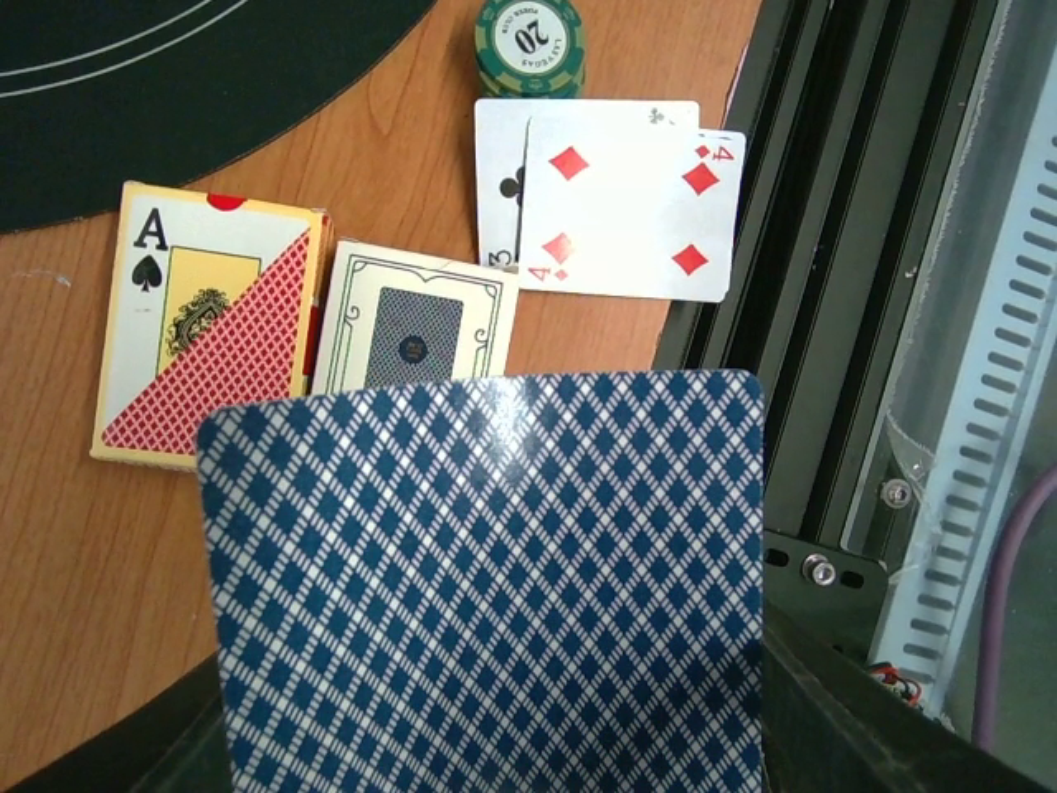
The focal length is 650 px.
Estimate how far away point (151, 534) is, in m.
0.230
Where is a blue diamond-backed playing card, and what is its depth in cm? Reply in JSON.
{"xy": [496, 579], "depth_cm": 7.0}
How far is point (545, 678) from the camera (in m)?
0.072
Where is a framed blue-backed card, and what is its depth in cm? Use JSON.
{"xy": [413, 322], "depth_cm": 22.4}
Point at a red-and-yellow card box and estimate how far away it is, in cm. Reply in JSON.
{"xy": [207, 322], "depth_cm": 21.3}
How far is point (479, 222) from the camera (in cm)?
24.0
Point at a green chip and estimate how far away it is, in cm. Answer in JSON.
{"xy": [529, 45], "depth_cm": 22.7}
